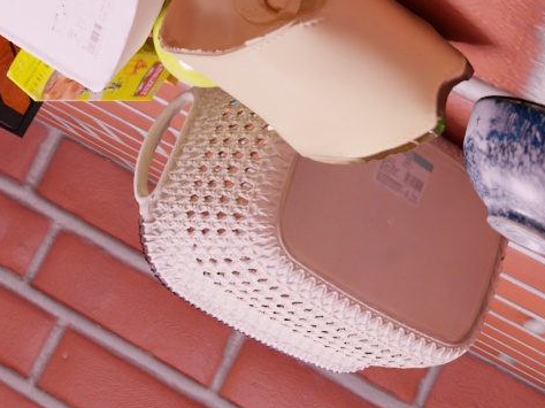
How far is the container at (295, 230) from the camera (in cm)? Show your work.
Endpoints: (132, 183), (500, 266)
Real span ≈ 26.0 cm
Span in the image = √((500 - 132)² + (266 - 183)²) = 377 px
Focal length ≈ 1060 px
Depth = focal length × real span / span in the image = 1060 × 26.0 / 377 = 73.1 cm
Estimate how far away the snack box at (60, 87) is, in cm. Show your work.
Endpoints: (13, 82), (165, 68)
Real span ≈ 10.3 cm
Span in the image = √((165 - 13)² + (82 - 68)²) = 153 px
Depth = focal length × real span / span in the image = 1060 × 10.3 / 153 = 71.4 cm
